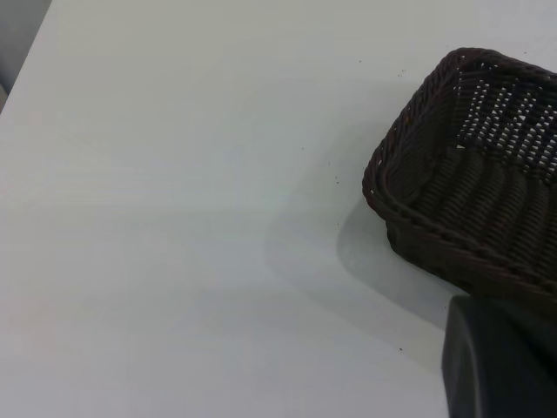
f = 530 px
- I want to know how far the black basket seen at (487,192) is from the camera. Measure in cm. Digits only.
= 49
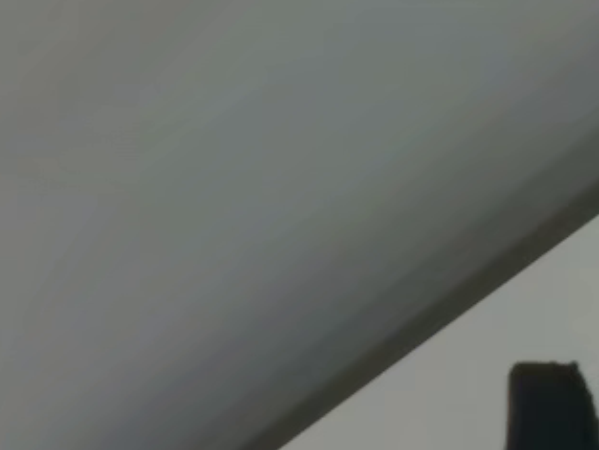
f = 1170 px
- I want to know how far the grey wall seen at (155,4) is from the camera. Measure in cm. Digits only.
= 32
